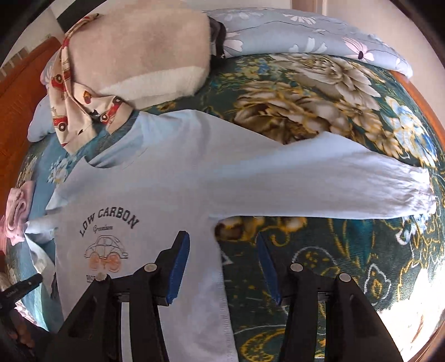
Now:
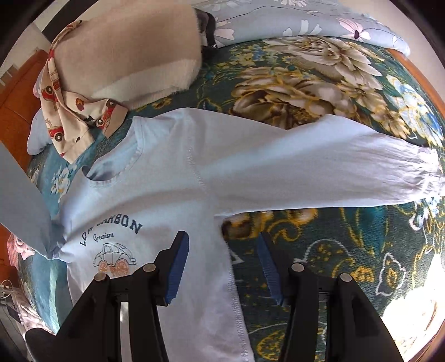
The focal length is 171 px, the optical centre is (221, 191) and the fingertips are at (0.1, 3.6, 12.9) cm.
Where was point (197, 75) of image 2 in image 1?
[203, 82]
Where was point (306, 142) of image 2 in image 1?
[302, 156]
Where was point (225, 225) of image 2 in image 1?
[219, 227]
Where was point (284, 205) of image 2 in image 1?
[276, 212]
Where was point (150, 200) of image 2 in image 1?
[149, 195]
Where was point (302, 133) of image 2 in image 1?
[299, 148]
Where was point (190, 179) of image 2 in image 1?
[191, 179]
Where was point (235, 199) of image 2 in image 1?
[231, 203]
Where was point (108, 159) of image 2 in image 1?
[112, 151]
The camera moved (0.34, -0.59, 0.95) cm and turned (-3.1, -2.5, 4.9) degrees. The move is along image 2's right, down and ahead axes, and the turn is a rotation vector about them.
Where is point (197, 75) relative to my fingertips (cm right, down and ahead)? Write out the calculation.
Same point in image 1: (203, 82)
Lens distortion: too large to triangulate
Depth by eye ≈ 23.4 cm
Right of the camera ≈ -4.1 cm
Down from the camera ≈ -19.3 cm
From the fingertips = (right, down, depth) - fingertips = (-4.1, -19.3, 23.4) - (0.1, 3.6, 12.9) = (-4.2, -22.9, 10.5) cm
Is that point where the fingertips would close? no
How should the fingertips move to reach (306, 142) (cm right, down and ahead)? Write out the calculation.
Same point in image 1: (302, 156)
Lens distortion: too large to triangulate
Depth by eye ≈ 15.6 cm
Right of the camera ≈ 8.8 cm
Down from the camera ≈ -5.0 cm
From the fingertips = (right, down, depth) - fingertips = (8.8, -5.0, 15.6) - (0.1, 3.6, 12.9) = (8.7, -8.6, 2.7) cm
Is that point where the fingertips would close? no
